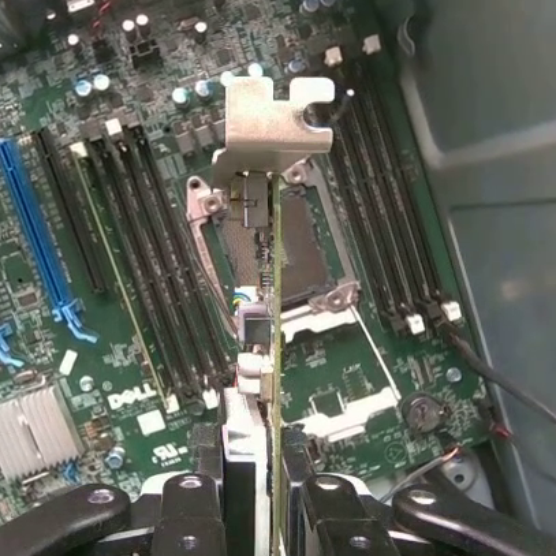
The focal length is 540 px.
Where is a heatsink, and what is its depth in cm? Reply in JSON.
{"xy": [32, 436], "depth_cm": 29.0}
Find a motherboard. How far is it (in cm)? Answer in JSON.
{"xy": [44, 258], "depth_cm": 28.2}
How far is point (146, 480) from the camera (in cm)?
30.4
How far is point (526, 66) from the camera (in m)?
0.191
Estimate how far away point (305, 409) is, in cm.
30.2
